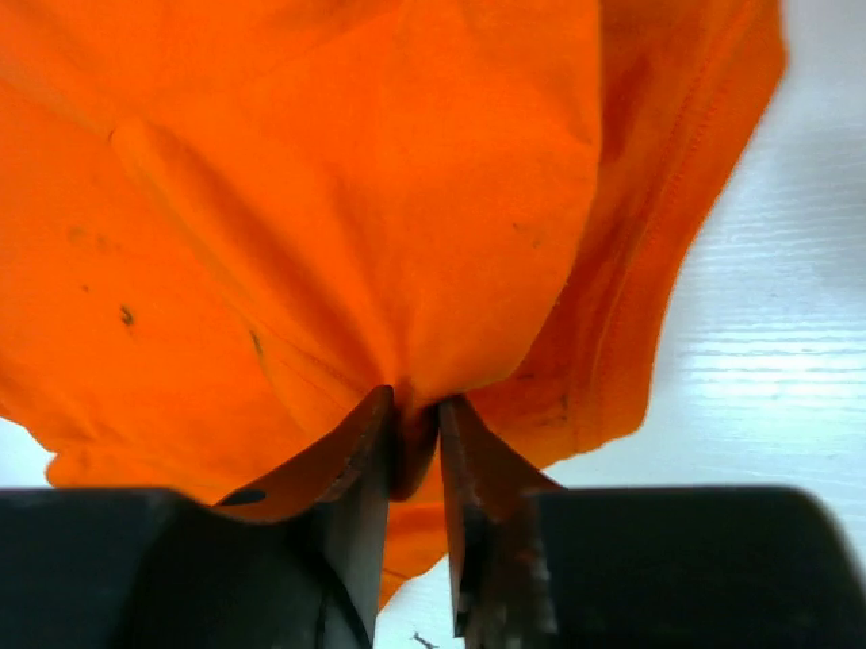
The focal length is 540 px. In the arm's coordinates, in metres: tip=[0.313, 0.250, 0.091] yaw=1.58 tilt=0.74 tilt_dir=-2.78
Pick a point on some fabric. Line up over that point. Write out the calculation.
Fabric: pixel (280, 208)
Where the gripper would land: (417, 397)
Gap right in the picture ≈ -0.073 m
Gap up in the picture ≈ 0.055 m
Picture right, in the arm's axes = (cos(yaw), sin(yaw)) = (cos(1.58), sin(1.58)) = (-0.009, 1.000)
Picture up, in the arm's axes = (-sin(yaw), cos(yaw)) = (-1.000, -0.009)
Move = gap right × picture right + gap up × picture up = -0.073 × (-0.009, 1.000) + 0.055 × (-1.000, -0.009) = (-0.054, -0.073) m
Target = tip + move = (0.313, 0.250) + (-0.054, -0.073) = (0.259, 0.177) m
Distance to move = √((-0.054)² + (-0.073)²) = 0.091 m
Lined up before moving (within 0.02 m)? 0.091 ≥ 0.02, so no
